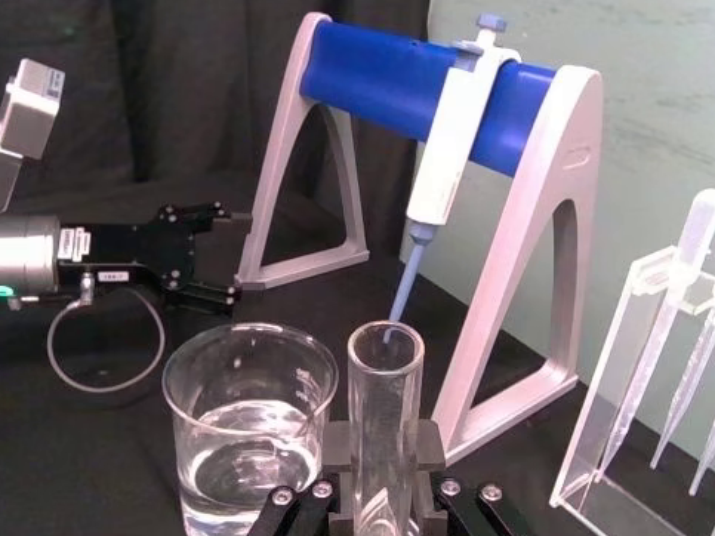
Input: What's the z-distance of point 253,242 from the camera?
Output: Approximately 59.0 cm.
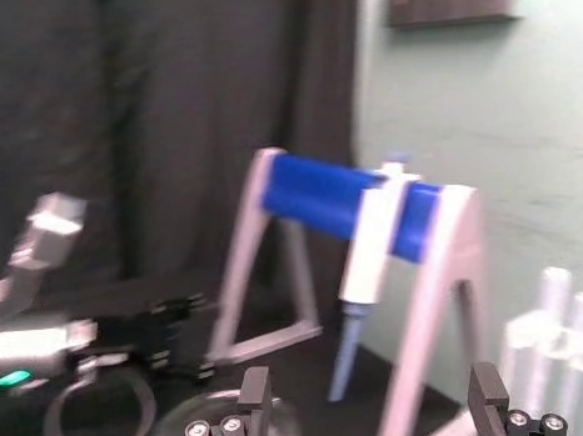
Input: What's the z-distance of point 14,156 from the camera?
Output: Approximately 78.1 cm.
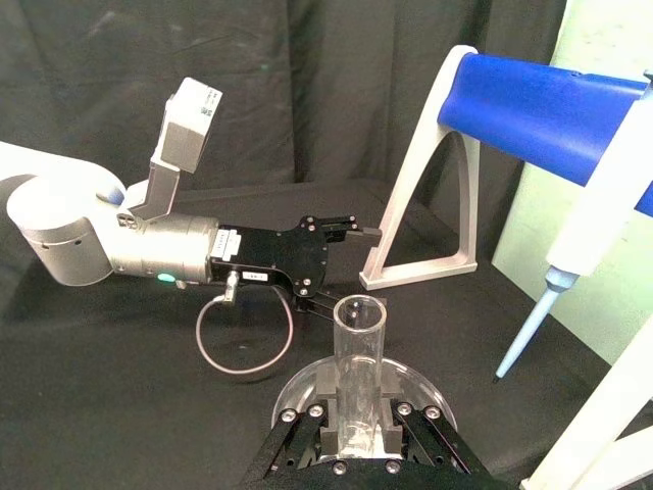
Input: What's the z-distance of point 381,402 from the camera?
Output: Approximately 14.3 cm.
